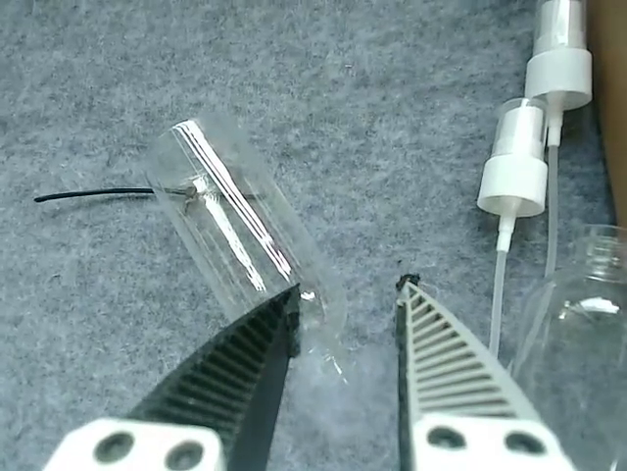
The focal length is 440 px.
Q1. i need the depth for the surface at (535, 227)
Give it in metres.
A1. 0.170 m

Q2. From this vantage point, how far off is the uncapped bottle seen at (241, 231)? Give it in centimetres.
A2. 19.0 cm

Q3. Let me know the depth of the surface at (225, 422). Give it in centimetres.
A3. 8.5 cm

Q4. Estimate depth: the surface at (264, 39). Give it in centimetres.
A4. 20.8 cm

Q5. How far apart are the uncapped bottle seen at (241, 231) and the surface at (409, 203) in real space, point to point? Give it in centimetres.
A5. 7.2 cm

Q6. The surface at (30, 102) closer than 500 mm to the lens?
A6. yes

